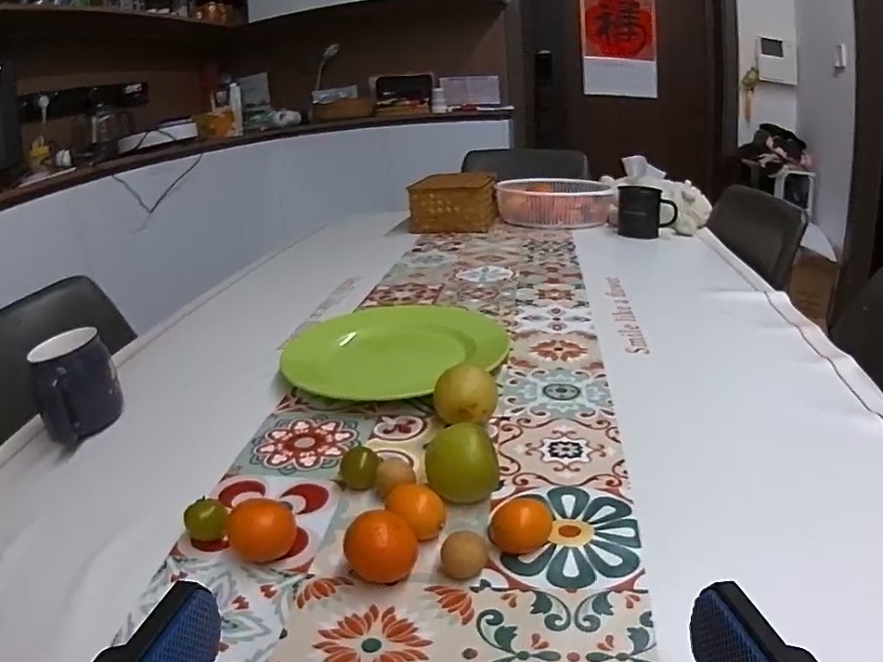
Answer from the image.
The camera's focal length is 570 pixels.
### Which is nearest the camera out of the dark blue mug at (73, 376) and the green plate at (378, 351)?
the dark blue mug

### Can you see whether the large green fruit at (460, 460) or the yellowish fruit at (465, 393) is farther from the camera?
the yellowish fruit

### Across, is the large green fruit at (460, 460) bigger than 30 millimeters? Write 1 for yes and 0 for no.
1

